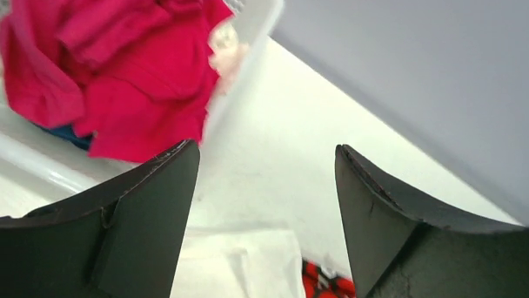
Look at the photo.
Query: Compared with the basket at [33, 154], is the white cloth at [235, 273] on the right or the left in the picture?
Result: right
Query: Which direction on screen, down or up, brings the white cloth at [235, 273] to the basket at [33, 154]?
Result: up
